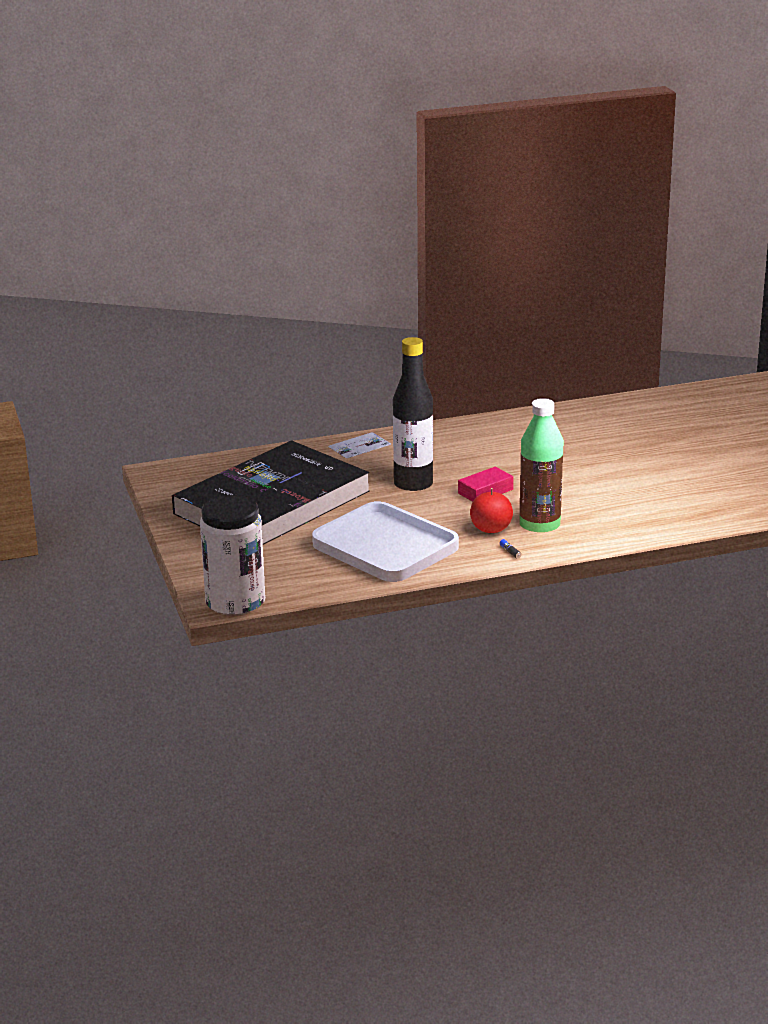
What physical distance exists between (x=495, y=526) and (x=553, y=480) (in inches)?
4.14

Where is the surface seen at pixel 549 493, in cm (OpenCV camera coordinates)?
(23.6, -2.6, 264.1)

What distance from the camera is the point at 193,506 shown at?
2.70 m

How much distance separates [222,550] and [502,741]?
4.085ft

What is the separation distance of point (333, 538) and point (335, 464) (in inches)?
7.16

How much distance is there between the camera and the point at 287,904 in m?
3.12

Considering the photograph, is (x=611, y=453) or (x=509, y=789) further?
(x=509, y=789)

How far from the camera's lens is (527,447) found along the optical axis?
261.7 cm

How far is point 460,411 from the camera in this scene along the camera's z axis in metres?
4.57

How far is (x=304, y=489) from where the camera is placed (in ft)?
8.96

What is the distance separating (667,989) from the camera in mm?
2920

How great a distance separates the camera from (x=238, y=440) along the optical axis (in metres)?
4.71

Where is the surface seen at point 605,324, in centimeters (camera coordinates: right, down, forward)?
(54.9, -46.4, 458.7)

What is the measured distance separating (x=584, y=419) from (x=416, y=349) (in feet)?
1.38

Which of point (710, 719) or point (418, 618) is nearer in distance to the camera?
point (710, 719)

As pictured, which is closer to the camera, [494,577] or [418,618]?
[494,577]

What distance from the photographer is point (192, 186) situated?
17.441 feet
